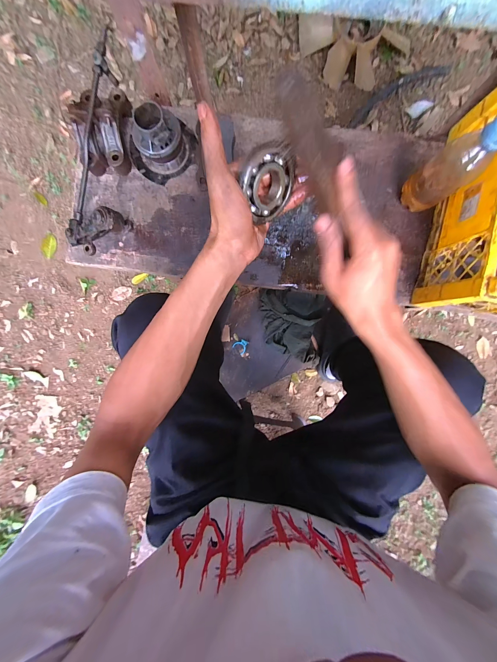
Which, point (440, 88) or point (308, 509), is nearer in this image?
point (308, 509)

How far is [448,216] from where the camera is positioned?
40.3cm

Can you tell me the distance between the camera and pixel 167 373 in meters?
0.282

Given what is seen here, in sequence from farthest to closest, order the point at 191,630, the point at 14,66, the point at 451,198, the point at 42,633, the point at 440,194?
1. the point at 14,66
2. the point at 451,198
3. the point at 440,194
4. the point at 191,630
5. the point at 42,633

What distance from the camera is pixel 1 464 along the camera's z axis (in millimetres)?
793

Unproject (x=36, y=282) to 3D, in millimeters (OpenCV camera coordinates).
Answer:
(-705, -163, 810)

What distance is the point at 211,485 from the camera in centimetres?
38.8

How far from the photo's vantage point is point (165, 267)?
1.412 ft

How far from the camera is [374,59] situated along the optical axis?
2.581 feet

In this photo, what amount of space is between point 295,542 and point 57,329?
3.068 feet

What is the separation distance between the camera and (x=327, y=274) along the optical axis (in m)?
0.268

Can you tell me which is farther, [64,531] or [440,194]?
[440,194]

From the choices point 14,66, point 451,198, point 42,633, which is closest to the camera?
point 42,633

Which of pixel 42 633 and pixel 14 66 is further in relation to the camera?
pixel 14 66

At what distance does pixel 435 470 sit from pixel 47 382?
3.457ft

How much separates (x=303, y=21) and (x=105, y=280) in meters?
1.034

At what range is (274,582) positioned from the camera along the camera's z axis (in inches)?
8.00

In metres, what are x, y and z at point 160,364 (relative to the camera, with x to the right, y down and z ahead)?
(-0.099, 0.037, 0.273)

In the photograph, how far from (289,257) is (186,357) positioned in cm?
25.8

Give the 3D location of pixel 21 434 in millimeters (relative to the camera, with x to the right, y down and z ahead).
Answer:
(-754, 342, 807)

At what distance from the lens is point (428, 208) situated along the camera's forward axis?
0.405 meters

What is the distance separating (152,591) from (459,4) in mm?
659

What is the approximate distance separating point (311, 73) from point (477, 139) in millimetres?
780
